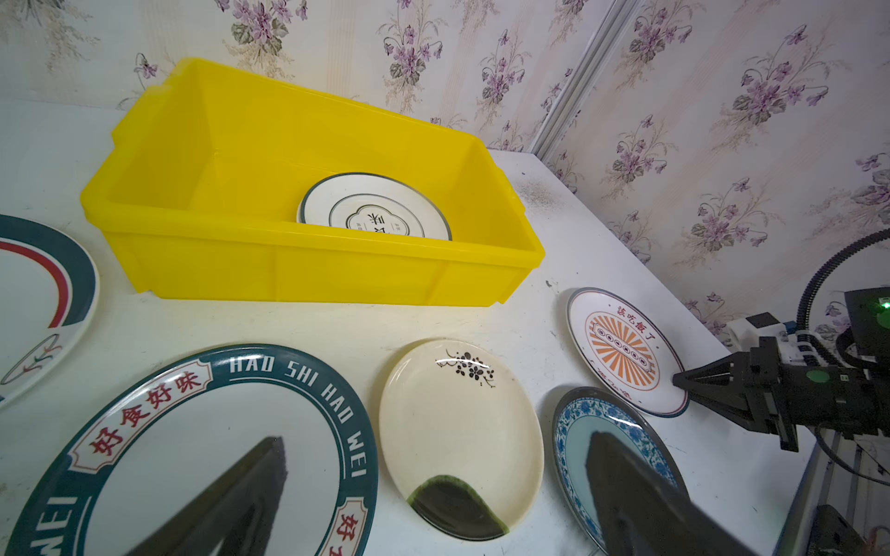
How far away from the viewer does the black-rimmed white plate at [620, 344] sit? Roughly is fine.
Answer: 44 centimeters
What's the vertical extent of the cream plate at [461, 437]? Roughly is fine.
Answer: 2 centimeters
